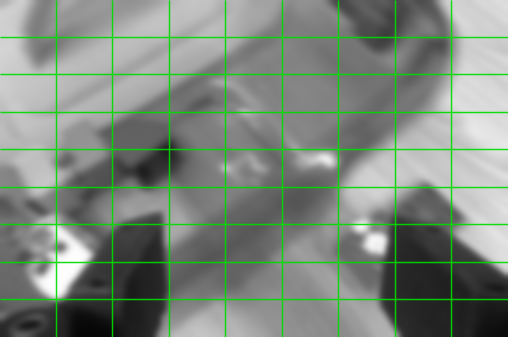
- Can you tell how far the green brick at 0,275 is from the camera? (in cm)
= 20.5
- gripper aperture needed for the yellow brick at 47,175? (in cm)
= 2.6
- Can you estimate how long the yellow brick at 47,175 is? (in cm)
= 4.2
